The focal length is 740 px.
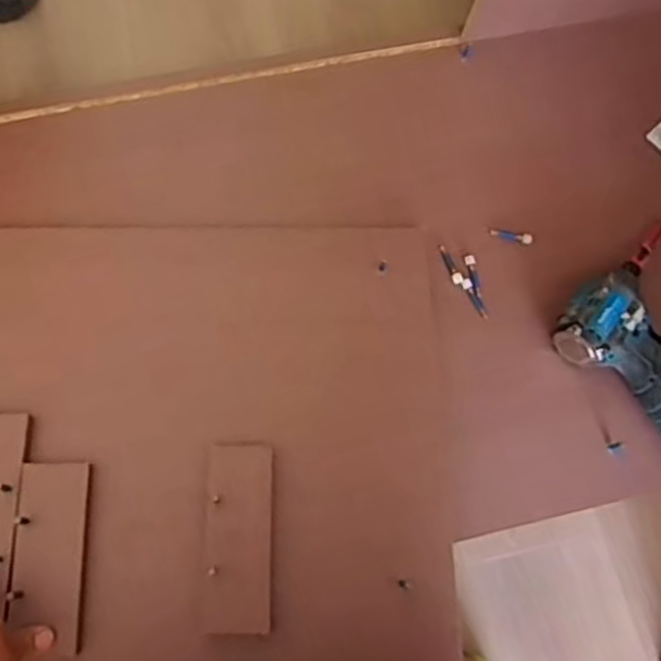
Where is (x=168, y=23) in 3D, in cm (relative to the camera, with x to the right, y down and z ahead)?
(-22.6, -42.7, 98.8)

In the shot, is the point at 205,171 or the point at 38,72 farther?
the point at 38,72

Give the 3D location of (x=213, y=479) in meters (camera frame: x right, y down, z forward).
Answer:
(-0.110, 0.137, 0.692)

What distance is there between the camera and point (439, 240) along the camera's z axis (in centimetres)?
82.3

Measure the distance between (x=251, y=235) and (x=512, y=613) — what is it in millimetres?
492

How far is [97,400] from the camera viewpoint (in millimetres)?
718

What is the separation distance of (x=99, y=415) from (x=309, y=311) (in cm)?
23.5

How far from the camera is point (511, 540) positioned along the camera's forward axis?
33.12 inches

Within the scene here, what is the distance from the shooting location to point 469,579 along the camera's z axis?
0.824 meters

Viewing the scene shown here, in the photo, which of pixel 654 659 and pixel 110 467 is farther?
pixel 654 659

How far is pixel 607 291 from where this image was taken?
2.549 ft

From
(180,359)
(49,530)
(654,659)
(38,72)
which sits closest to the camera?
(49,530)

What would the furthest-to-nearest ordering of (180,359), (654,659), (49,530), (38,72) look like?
1. (38,72)
2. (654,659)
3. (180,359)
4. (49,530)

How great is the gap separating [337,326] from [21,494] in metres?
0.341

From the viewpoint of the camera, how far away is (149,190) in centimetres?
78.4

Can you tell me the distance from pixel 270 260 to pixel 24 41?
0.502 m

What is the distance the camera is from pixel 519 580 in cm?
83.3

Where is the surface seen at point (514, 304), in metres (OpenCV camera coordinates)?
(0.200, -0.031, 0.823)

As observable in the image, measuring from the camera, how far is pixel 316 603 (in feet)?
2.296

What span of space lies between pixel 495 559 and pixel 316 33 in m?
0.719

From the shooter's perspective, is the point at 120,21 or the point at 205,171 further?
the point at 120,21

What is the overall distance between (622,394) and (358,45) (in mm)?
571

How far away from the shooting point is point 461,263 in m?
0.820
